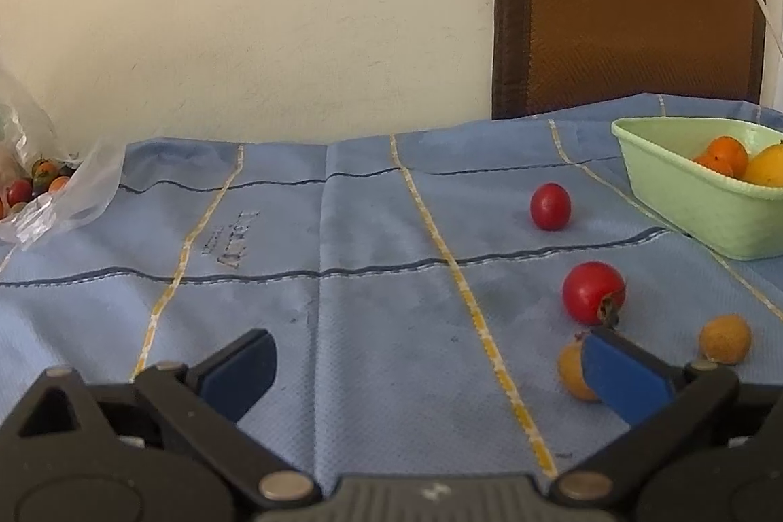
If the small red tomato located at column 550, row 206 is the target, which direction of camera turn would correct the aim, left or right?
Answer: Right
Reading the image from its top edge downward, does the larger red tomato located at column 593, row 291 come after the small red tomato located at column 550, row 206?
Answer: Yes
